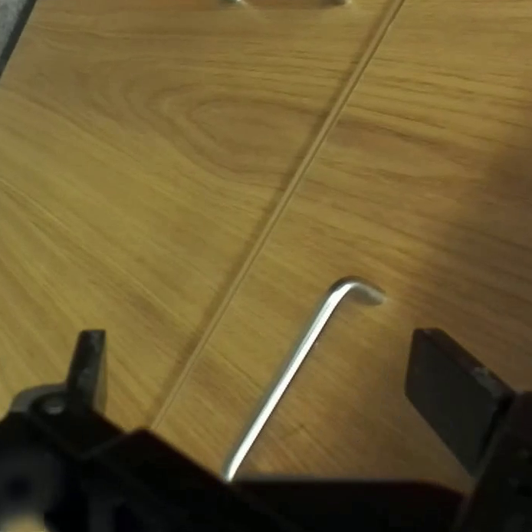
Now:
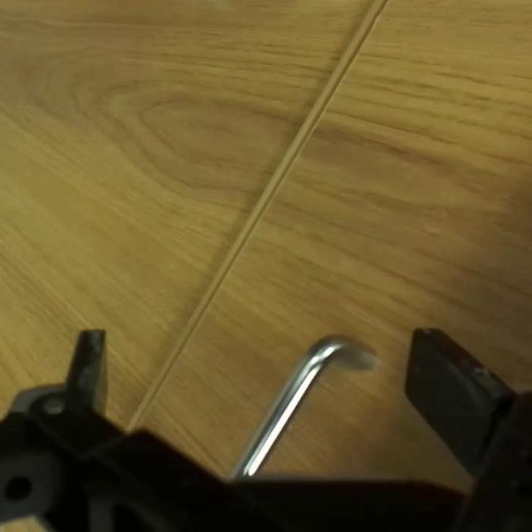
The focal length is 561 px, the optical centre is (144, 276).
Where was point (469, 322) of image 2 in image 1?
[455, 264]
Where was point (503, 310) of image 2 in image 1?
[480, 252]
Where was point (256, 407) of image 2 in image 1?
[290, 343]
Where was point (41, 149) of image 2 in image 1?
[99, 145]
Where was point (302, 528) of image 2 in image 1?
on the gripper
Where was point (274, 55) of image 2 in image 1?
[303, 60]
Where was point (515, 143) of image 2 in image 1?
[492, 126]
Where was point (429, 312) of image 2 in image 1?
[427, 259]
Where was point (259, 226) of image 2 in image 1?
[292, 200]
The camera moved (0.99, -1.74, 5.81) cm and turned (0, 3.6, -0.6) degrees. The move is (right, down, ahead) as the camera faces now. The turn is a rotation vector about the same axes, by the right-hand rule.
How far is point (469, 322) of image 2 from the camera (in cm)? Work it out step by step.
In image 1: (455, 264)
Lens distortion: small
Without the rotation = (455, 264) rotated by (0, -3.6, 0.6) degrees = (411, 267)
Shift in x = 411 − 469 = -58 px
Pixels from centre = 411 − 144 = 267 px
Depth = (focal length × move right − pixels from centre × move ahead) / shift = (561 × 0.99 − 267 × 5.81) / (-58) = (555.39 − 1551.27) / (-58) = -995.88 / (-58) = 17.2 cm
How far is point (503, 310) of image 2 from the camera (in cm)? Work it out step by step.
In image 1: (480, 252)
Lens distortion: small
Without the rotation = (480, 252) rotated by (0, -3.6, 0.6) degrees = (434, 256)
Shift in x = 434 − 503 = -69 px
Pixels from centre = 434 − 144 = 290 px
Depth = (focal length × move right − pixels from centre × move ahead) / shift = (561 × 0.99 − 290 × 5.81) / (-69) = (555.39 − 1684.9) / (-69) = -1129.51 / (-69) = 16.4 cm
